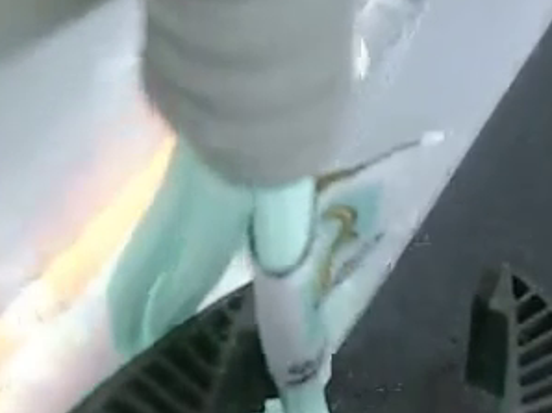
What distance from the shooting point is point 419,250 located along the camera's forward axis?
0.260 metres

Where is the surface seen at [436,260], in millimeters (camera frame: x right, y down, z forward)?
(50, 17, 259)

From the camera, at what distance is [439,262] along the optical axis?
259mm

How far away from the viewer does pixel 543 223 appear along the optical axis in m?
0.273

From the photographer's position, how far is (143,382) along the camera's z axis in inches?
4.20

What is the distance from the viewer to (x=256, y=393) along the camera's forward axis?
12.5 cm

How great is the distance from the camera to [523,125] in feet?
0.981

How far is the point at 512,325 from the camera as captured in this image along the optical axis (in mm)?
119

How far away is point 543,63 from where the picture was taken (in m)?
0.319

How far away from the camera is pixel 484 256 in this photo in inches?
10.30
